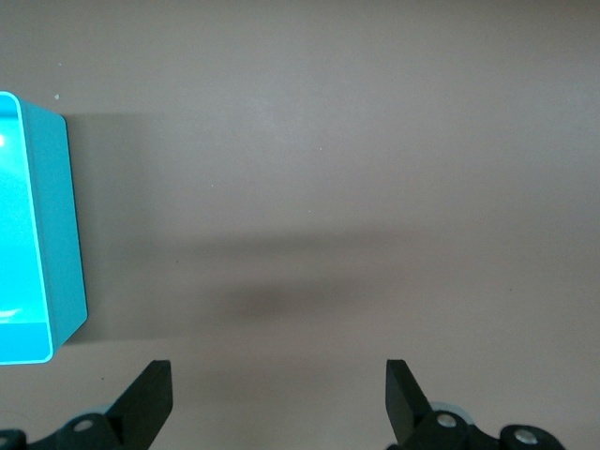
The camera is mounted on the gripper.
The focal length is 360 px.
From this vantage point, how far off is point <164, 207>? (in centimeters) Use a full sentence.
The distance between the lens and point <164, 207> is 52.6 cm.
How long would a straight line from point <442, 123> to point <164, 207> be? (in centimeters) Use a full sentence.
The 3D distance between point <442, 123> and point <164, 207> comes to 42.3 cm.
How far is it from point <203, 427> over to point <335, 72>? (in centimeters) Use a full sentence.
From point <203, 427> to point <335, 72> it is 59.0 cm.
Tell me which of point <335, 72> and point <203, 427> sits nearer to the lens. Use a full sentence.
For point <335, 72> versus point <203, 427>, closer to the camera is point <335, 72>.
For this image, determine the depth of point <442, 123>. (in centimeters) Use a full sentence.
In camera coordinates, point <442, 123> has a depth of 52.7 cm.
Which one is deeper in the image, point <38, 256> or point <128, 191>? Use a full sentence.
Of point <128, 191> and point <38, 256>, the one sitting further away is point <128, 191>.
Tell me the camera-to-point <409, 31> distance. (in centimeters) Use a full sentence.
The distance from the camera to point <409, 31> is 50.1 cm.
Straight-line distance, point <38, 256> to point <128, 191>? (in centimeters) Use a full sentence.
A string stretched from point <38, 256> to point <128, 191> would measure 14.1 cm.
